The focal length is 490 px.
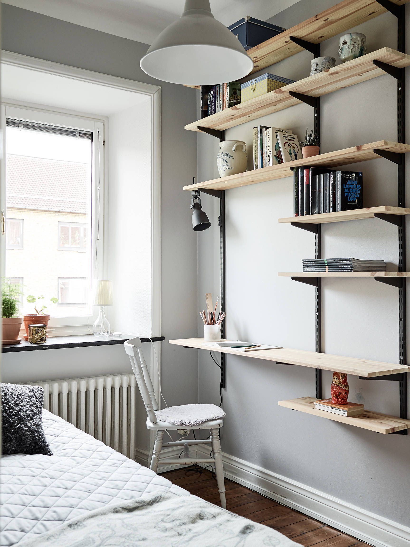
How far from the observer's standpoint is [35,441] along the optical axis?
6.48ft

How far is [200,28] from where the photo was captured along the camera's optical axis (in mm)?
1475

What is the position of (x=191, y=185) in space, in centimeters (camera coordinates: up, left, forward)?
(54, 8, 300)

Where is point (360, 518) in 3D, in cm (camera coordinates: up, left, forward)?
(-112, -71, 221)

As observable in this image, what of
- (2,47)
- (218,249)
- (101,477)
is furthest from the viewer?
(218,249)

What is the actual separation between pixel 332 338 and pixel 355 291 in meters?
0.27

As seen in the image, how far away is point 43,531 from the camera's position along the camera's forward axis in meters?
1.39

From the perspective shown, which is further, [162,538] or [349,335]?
[349,335]

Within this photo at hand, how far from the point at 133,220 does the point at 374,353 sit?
5.99 feet

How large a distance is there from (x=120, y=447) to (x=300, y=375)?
1.26 meters

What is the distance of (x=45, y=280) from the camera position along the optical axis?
328cm

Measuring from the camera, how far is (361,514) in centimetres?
221

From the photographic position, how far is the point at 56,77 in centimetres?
286

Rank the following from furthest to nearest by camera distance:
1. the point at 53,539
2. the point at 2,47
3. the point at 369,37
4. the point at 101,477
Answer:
the point at 2,47 → the point at 369,37 → the point at 101,477 → the point at 53,539

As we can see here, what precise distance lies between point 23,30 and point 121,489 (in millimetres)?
2458

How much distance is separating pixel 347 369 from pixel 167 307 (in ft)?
4.99

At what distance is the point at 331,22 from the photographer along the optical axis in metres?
2.16

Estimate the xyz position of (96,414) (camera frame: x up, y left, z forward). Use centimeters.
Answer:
(-86, 66, 297)

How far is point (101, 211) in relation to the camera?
3498 millimetres

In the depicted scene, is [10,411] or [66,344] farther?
[66,344]

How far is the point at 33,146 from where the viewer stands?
3254 mm

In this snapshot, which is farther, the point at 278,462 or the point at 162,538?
the point at 278,462

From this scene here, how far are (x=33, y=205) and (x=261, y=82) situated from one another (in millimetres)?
1708
